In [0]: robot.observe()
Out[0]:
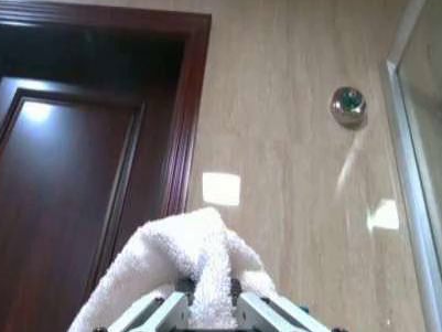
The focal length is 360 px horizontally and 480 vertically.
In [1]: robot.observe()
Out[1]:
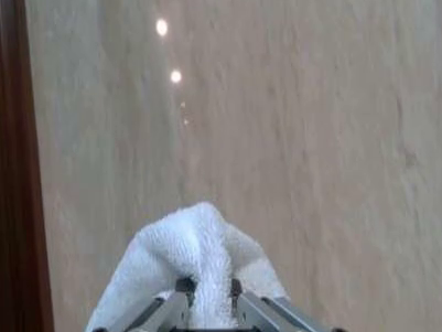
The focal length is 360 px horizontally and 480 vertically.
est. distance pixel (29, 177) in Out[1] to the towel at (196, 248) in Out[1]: 8.9 in
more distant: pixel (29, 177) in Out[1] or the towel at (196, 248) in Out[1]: Pixel (29, 177) in Out[1]
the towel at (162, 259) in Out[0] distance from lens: 9.0 in
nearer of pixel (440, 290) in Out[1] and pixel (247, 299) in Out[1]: Pixel (247, 299) in Out[1]
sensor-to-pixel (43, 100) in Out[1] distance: 14.3 in
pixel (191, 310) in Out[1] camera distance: 7.0 in
